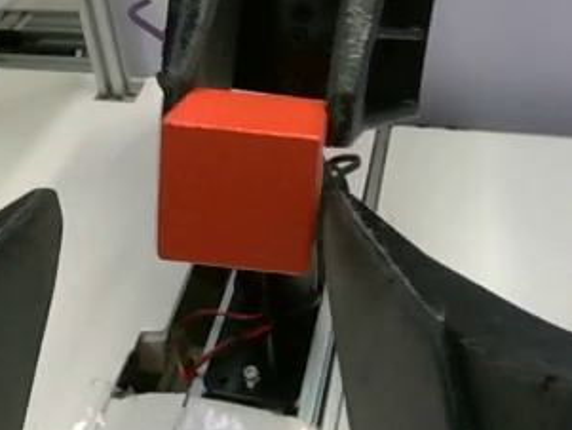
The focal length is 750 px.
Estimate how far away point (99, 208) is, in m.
0.701
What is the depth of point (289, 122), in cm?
14.1
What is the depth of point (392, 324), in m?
0.091
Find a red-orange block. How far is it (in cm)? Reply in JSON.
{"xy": [242, 155], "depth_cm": 13.6}
